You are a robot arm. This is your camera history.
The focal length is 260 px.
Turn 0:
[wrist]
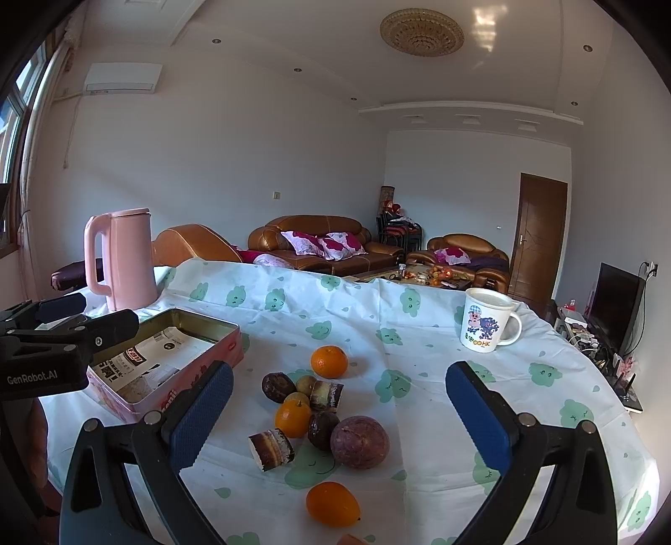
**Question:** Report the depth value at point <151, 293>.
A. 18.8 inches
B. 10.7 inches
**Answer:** A

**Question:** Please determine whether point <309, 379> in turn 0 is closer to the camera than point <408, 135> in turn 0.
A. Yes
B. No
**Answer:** A

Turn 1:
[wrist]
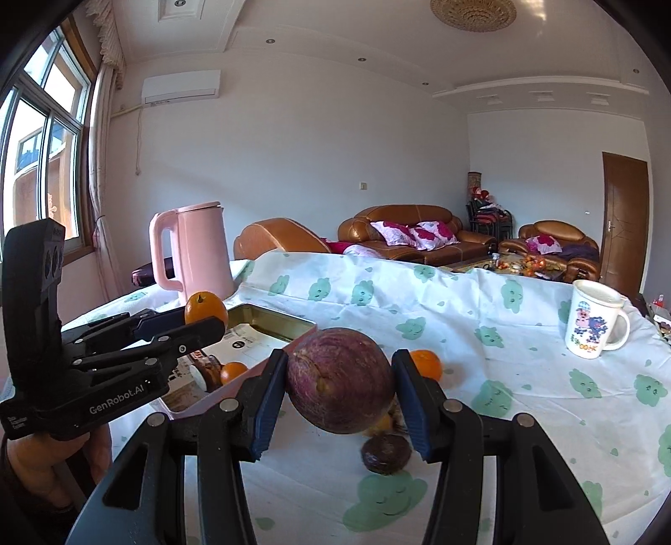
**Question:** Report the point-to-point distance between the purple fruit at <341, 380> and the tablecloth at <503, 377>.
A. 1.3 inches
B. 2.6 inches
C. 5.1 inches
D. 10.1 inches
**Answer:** D

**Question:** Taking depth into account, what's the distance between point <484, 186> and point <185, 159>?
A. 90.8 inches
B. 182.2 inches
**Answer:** B

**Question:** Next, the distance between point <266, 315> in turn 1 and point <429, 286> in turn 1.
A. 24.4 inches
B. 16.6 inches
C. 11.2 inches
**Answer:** C

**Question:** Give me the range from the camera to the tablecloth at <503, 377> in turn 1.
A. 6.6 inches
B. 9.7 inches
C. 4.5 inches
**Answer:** B

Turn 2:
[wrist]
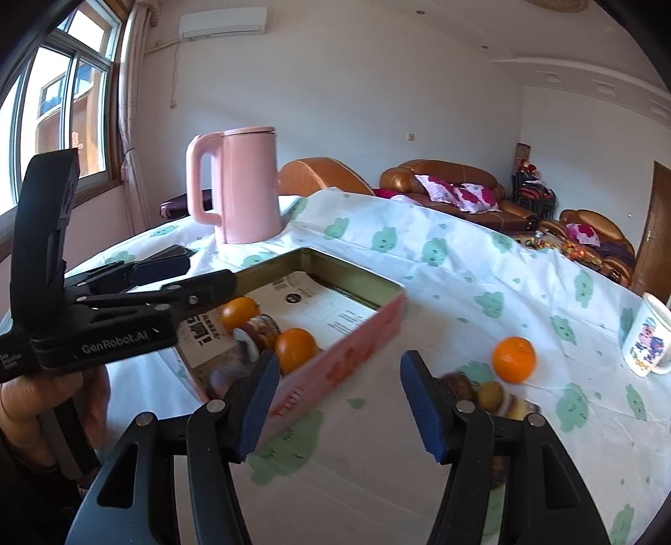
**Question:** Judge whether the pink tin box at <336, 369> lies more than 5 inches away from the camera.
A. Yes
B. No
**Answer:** A

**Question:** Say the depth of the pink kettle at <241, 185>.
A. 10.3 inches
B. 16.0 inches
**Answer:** B

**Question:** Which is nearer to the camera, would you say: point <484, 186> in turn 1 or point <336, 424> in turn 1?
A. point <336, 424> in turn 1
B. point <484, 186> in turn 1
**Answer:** A

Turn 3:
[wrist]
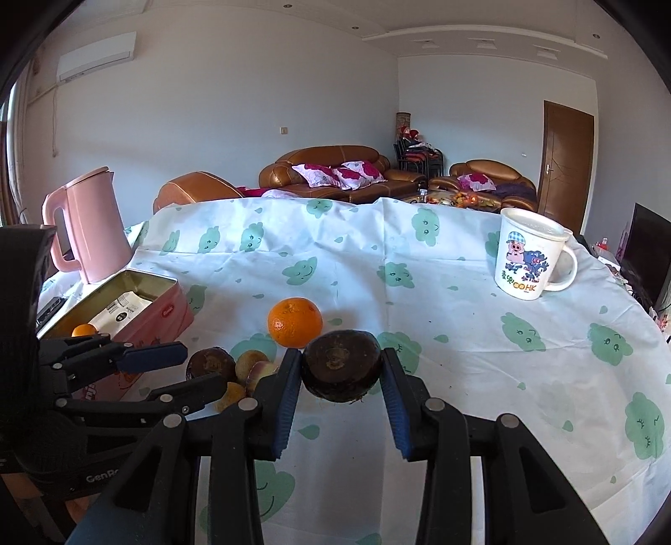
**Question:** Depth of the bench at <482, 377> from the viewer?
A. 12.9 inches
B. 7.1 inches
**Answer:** B

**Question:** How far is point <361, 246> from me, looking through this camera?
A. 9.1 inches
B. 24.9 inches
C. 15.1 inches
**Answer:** C

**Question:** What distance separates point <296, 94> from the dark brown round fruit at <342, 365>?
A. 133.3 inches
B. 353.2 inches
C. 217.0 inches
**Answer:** A

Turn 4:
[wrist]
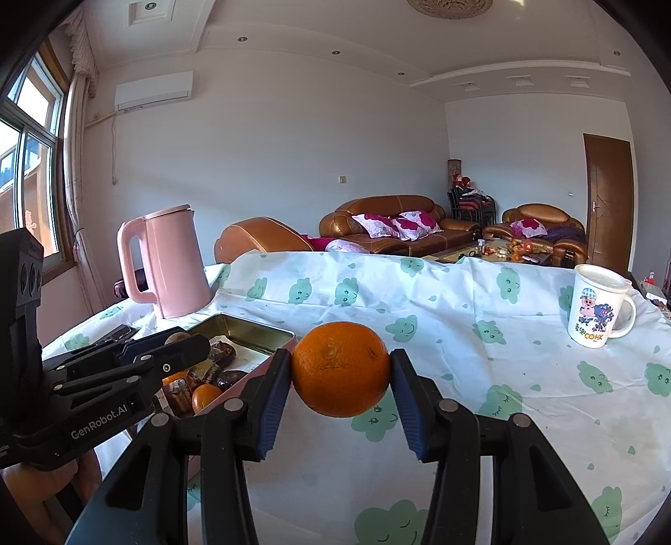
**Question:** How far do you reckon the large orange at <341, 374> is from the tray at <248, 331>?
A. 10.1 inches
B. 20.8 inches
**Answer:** A

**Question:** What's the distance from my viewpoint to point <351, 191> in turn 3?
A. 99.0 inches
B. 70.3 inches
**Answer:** A

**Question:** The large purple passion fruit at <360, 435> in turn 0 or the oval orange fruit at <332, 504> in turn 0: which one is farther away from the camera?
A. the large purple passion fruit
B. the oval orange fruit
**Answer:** A

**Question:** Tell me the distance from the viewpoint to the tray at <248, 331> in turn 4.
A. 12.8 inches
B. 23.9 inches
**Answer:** A

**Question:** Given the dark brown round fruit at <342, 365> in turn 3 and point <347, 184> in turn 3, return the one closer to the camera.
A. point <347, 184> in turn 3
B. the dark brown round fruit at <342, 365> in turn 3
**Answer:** B

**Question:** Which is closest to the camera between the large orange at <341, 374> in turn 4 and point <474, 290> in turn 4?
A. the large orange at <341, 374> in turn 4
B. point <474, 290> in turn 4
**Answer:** A

